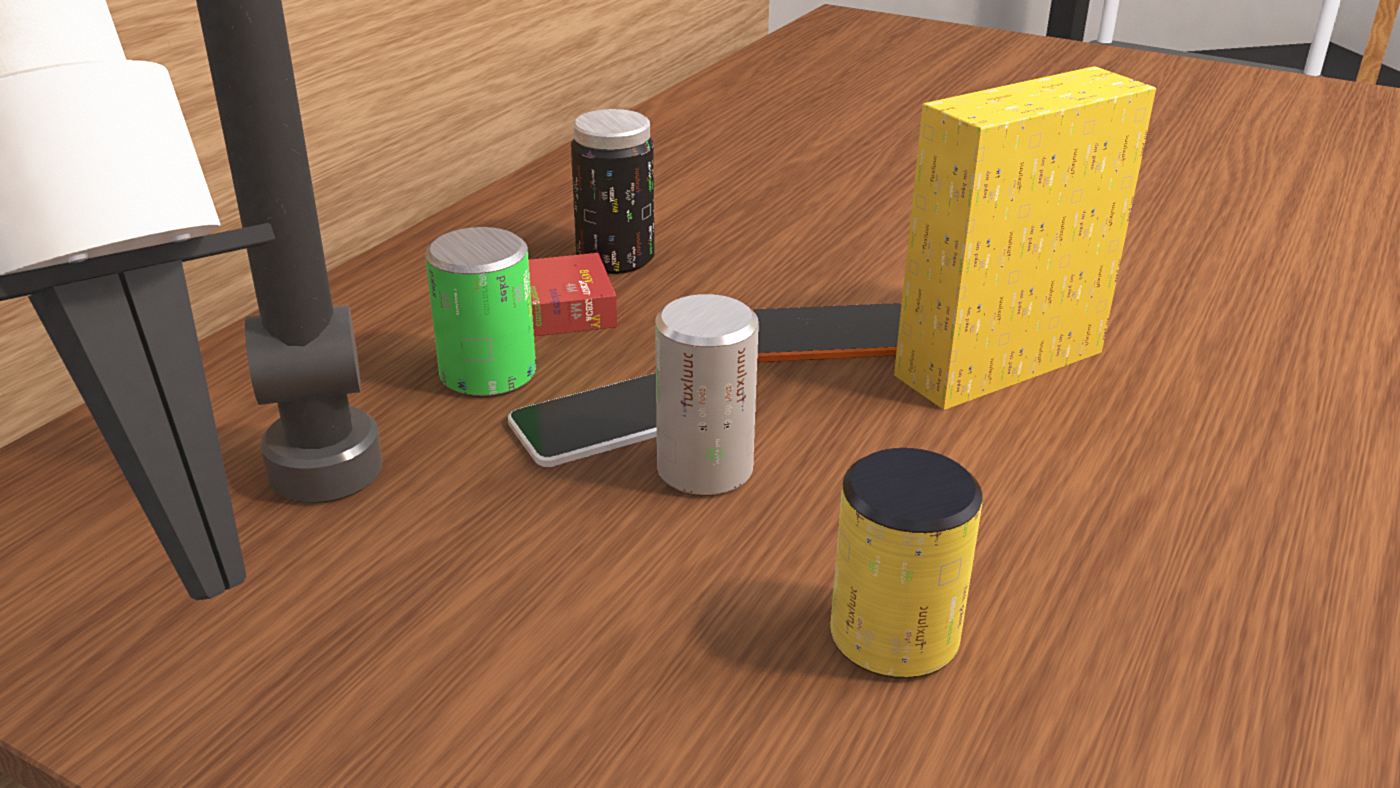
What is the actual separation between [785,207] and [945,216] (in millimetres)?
396

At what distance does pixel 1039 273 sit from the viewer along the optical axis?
0.911 m

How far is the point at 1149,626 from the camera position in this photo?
28.63 inches

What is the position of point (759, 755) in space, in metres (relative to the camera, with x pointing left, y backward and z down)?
(-0.031, -0.642, 0.187)

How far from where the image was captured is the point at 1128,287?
1.100m

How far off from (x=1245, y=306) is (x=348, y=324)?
0.751 metres

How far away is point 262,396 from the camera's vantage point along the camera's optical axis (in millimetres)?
780

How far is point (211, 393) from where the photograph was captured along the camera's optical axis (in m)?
0.938

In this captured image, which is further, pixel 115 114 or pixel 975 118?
pixel 975 118

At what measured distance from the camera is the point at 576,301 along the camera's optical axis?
1008mm

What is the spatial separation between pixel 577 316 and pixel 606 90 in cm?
69.5

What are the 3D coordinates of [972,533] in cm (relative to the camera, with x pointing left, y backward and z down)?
(-14.3, -65.0, 7.3)

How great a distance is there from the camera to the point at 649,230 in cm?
110.8

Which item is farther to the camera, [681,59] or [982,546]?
[681,59]

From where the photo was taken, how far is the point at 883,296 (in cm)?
108.2

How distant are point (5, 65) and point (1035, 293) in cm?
73.2

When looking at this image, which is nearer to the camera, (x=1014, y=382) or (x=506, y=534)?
(x=506, y=534)

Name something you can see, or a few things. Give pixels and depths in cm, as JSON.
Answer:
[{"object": "can", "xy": [706, 393], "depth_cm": 78.5}, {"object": "phone", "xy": [827, 332], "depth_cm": 100.9}]
